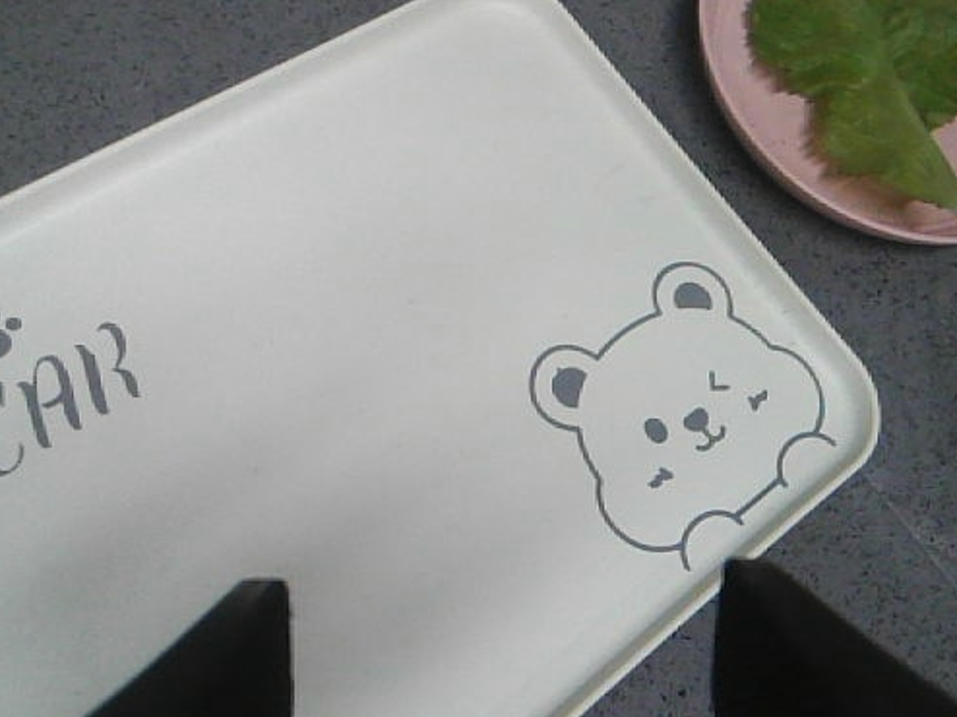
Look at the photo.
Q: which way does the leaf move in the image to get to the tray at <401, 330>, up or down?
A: down
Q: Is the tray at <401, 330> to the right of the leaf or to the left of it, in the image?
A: left
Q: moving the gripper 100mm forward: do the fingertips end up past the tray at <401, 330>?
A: no
